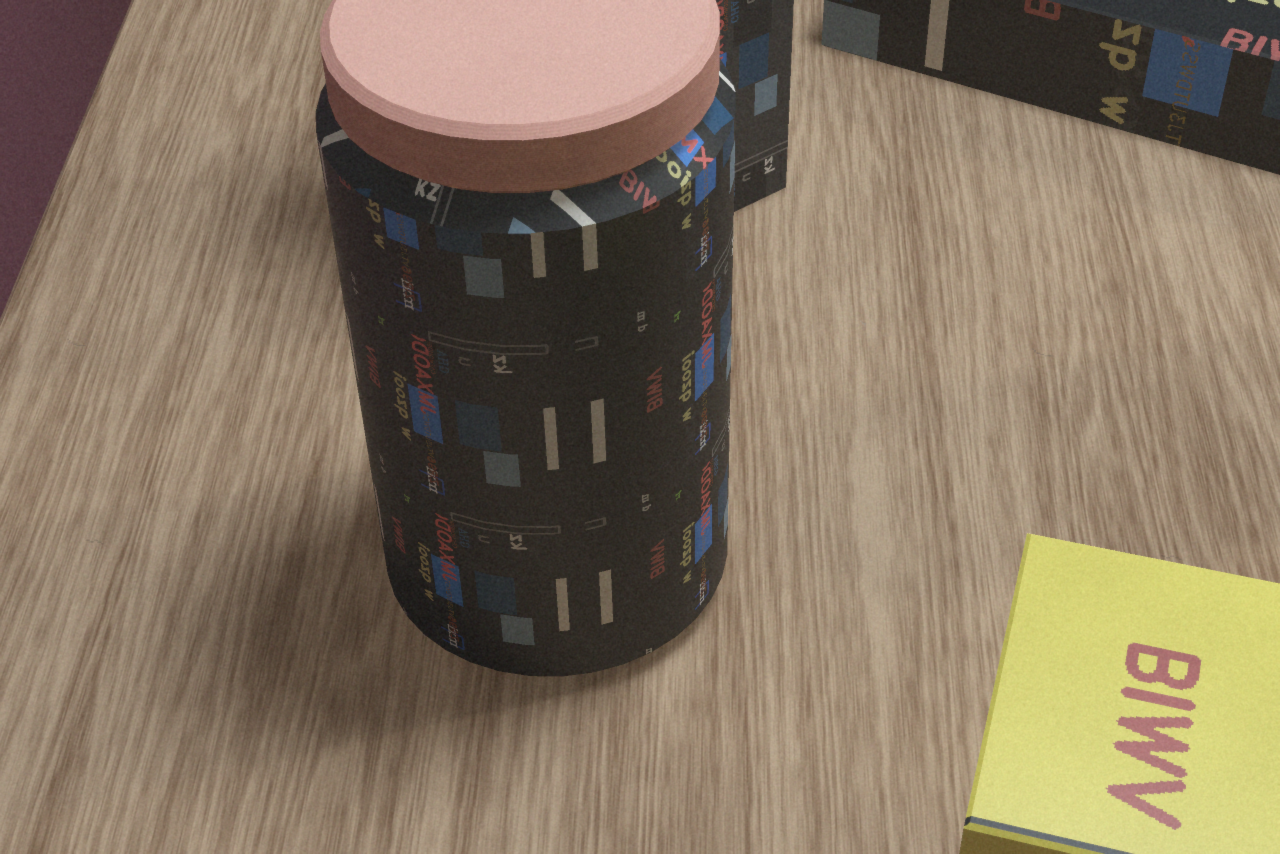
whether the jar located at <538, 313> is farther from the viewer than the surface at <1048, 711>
yes
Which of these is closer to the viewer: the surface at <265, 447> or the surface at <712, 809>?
surface at <712, 809>
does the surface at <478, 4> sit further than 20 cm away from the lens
yes
